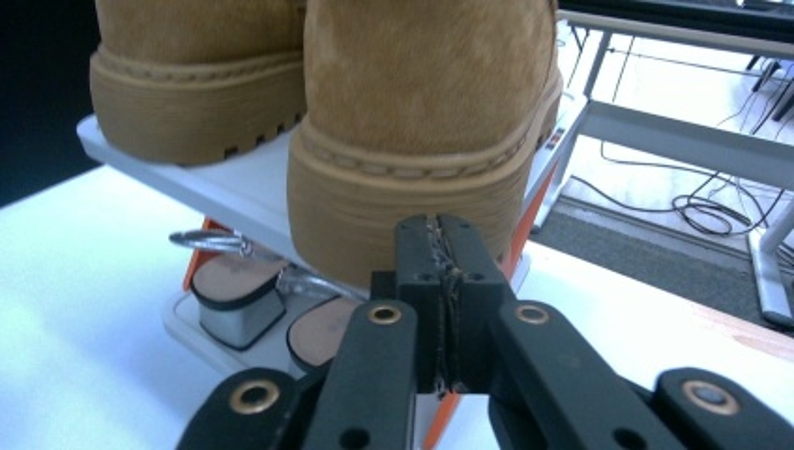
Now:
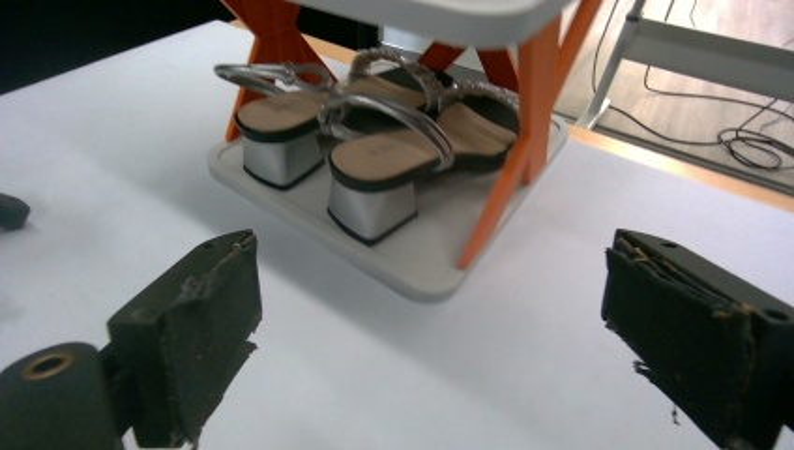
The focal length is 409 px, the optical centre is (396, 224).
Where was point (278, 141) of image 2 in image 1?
[235, 308]
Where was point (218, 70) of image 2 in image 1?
[172, 240]
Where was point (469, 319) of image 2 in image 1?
out of view
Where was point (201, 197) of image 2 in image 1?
[152, 360]
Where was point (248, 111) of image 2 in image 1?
[204, 273]
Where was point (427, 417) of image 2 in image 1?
out of view
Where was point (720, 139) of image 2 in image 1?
[674, 206]
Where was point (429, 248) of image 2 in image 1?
hidden
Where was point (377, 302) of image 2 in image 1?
out of view
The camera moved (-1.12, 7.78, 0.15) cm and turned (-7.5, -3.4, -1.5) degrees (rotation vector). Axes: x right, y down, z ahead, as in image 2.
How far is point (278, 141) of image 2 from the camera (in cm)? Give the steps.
In image 1: (235, 308)
Lens distortion: small
With the camera's turn undone = (235, 308) rotated by (7.5, 3.4, 1.5) degrees = (264, 248)
Disparity in y = 248 − 141 = 107 px
Pixels from centre = 248 − 224 = 24 px
Depth = (focal length × move down − pixels from centre × move ahead) ÷ disparity = (409 × 7.78 − 24 × 0.15) ÷ 107 = (3182.02 − 3.6) ÷ 107 = 3178.42 ÷ 107 = 29.7 cm
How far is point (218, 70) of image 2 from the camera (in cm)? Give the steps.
In image 1: (172, 240)
Lens distortion: small
With the camera's turn undone = (172, 240) rotated by (7.5, 3.4, 1.5) degrees = (202, 181)
Disparity in y = 181 − 70 = 111 px
Pixels from centre = 181 − 224 = -43 px
Depth = (focal length × move down − pixels from centre × move ahead) ÷ disparity = (409 × 7.78 − (-43) × 0.15) ÷ 111 = (3182.02 − (-6.45)) ÷ 111 = 3188.47 ÷ 111 = 28.7 cm
